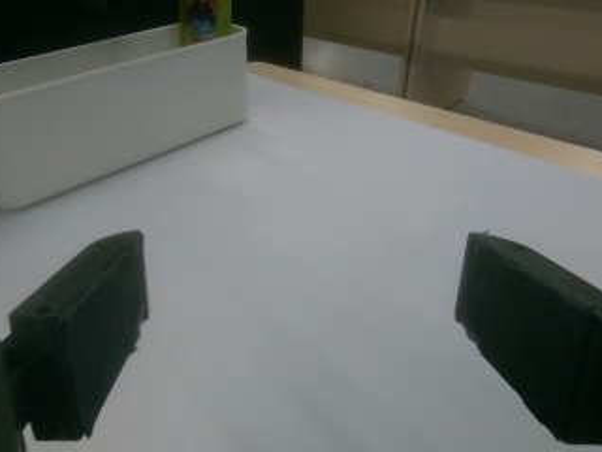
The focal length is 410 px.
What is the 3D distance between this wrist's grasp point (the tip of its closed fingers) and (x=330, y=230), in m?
0.19

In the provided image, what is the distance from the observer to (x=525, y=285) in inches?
3.27

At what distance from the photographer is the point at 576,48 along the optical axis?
1.38m

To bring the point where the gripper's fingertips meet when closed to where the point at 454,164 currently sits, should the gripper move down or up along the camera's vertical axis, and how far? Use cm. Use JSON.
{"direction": "up", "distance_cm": 6.1}

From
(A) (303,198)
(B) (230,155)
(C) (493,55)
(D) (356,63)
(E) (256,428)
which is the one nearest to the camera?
(E) (256,428)

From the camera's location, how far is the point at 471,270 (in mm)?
99

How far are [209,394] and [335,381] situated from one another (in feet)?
0.21

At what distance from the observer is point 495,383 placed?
0.21 m

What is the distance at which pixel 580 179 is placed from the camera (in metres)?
0.35

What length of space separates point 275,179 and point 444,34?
1547 millimetres

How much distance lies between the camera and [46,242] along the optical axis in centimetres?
29.2

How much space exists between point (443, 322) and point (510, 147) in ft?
0.92

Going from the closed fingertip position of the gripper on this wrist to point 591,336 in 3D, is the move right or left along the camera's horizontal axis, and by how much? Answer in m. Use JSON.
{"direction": "right", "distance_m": 0.048}

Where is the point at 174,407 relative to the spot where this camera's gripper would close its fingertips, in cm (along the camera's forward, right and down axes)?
(8.3, -6.1, 8.3)

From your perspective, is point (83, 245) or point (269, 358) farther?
point (83, 245)

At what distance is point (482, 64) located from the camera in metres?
1.59

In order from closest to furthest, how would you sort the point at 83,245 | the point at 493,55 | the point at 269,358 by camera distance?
1. the point at 269,358
2. the point at 83,245
3. the point at 493,55

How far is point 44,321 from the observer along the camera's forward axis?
57 mm

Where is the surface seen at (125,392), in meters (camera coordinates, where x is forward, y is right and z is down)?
(0.201, -0.090, 0.085)

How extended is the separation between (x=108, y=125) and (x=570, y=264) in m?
0.36

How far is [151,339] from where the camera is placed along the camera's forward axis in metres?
0.23

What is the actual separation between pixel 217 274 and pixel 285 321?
6.0cm

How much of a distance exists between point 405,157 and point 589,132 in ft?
6.47

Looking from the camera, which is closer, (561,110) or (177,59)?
(177,59)

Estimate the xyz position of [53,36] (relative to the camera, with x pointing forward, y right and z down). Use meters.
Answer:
(0.746, -0.478, -0.366)

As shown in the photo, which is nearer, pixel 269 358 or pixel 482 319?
pixel 482 319

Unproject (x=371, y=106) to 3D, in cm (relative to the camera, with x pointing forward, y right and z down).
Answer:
(53.3, 8.9, -15.3)
